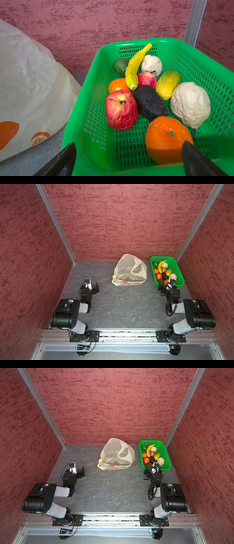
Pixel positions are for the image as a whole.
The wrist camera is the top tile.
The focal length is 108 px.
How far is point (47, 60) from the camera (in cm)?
20.7
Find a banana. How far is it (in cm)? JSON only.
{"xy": [135, 66], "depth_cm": 30.7}
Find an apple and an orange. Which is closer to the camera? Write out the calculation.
Apple: pixel (121, 110), depth ≈ 18.5 cm
Orange: pixel (166, 140), depth ≈ 15.2 cm
Comparison: 15.2 < 18.5
Answer: orange
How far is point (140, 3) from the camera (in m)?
0.359
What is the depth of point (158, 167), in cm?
9.8
